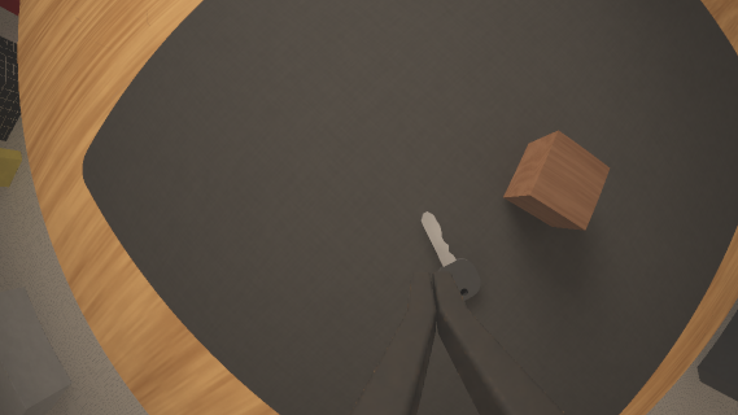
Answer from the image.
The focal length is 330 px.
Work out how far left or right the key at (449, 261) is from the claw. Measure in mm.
12 millimeters right or so.
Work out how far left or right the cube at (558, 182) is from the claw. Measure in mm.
58 millimeters right or so.
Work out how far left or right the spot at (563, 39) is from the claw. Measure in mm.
89 millimeters right or so.
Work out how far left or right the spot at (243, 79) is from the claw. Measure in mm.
100 millimeters left or so.
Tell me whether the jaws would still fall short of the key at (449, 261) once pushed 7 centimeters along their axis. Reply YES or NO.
NO
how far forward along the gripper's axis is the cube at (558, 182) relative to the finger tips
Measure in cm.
About 2.1 centimeters, forward only.
